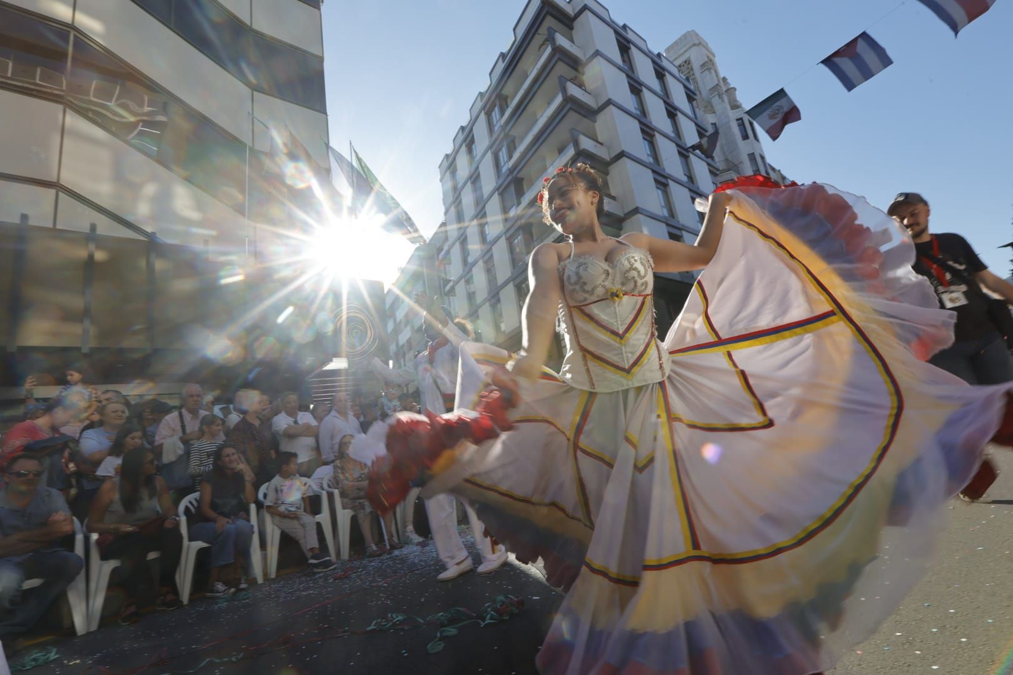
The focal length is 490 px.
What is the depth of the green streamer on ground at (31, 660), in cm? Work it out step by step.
Edge pixels: (9, 666), (58, 652)
Actual size ≈ 34.5 cm
Size in pixels = √((58 − 9)² + (666 − 652)²) = 51 px
Depth = focal length × actual size / size in pixels = 490 × 34.5 / 51 = 331.5 cm
